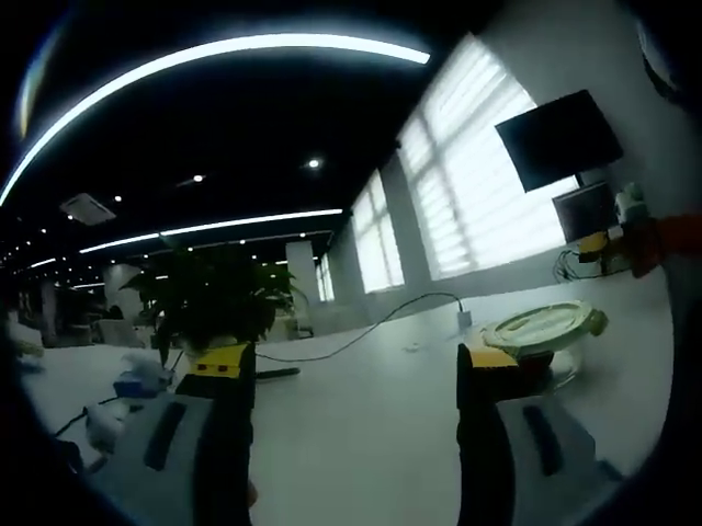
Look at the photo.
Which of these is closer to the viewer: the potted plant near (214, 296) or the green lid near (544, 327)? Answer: The green lid.
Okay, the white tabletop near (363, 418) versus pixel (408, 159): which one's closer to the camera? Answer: The white tabletop near (363, 418).
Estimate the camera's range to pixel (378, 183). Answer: About 3.44 m.
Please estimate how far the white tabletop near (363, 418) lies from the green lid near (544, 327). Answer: About 0.26 m.
